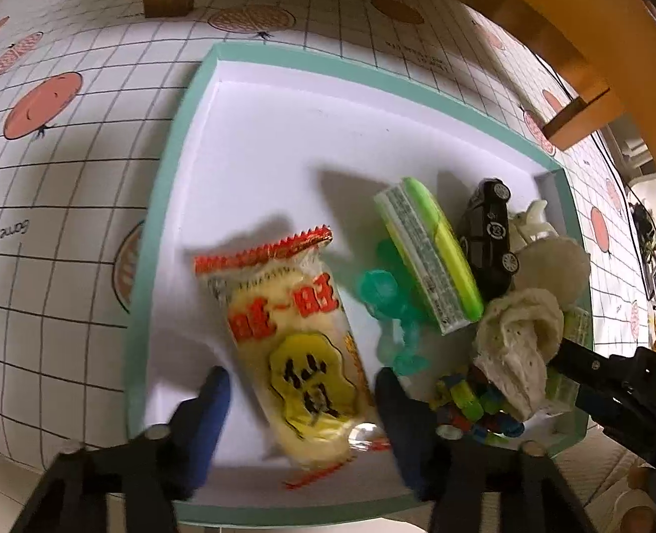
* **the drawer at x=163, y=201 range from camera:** 121 mm
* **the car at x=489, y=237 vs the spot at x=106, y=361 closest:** the spot at x=106, y=361
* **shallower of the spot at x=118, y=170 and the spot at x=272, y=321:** the spot at x=272, y=321
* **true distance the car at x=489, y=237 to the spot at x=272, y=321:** 122 mm
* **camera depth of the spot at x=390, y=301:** 143 mm
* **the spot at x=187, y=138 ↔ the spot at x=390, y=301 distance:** 134 mm
